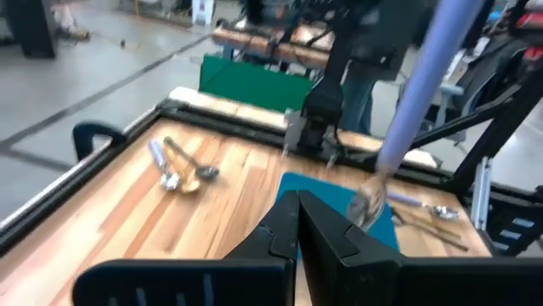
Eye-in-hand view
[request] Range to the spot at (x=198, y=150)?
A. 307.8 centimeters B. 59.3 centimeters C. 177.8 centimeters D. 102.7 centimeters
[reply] B. 59.3 centimeters
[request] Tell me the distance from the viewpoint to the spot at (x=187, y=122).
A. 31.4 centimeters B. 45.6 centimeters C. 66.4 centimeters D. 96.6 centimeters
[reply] C. 66.4 centimeters
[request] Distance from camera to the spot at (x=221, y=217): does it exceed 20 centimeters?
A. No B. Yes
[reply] B. Yes
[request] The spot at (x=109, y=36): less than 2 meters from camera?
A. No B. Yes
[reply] A. No
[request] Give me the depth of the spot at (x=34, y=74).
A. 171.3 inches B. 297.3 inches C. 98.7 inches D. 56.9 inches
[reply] C. 98.7 inches
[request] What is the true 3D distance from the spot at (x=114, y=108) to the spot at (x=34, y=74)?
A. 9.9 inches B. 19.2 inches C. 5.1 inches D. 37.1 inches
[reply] D. 37.1 inches
